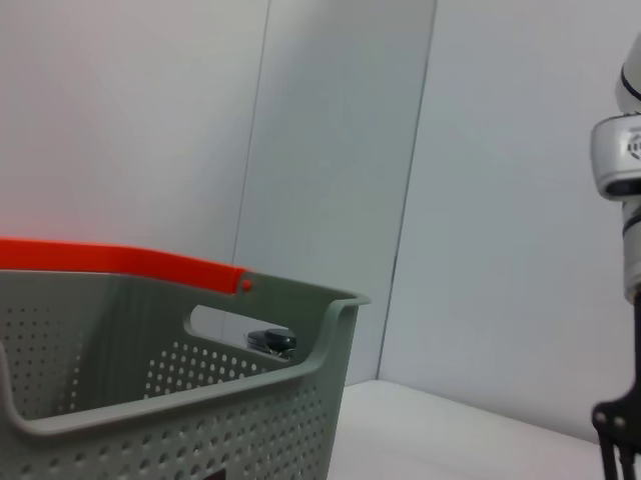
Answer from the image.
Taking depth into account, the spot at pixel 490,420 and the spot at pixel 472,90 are 48.9 centimeters apart.
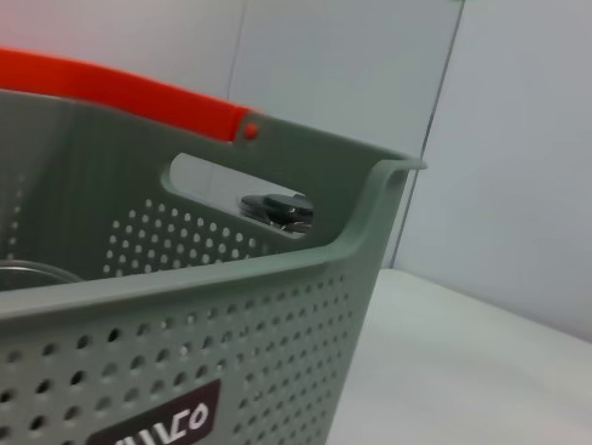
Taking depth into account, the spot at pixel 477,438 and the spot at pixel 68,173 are 33.5 centimeters apart.
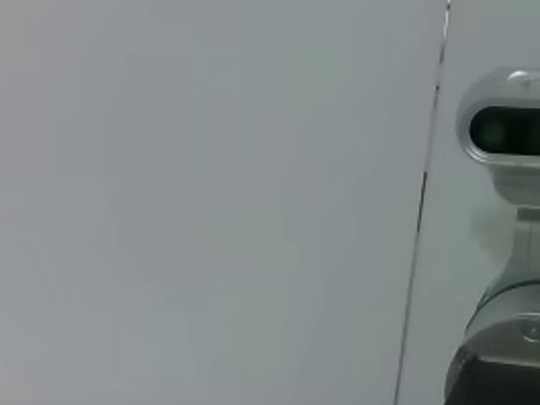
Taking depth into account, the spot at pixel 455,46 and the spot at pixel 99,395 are 34.4 centimeters apart.
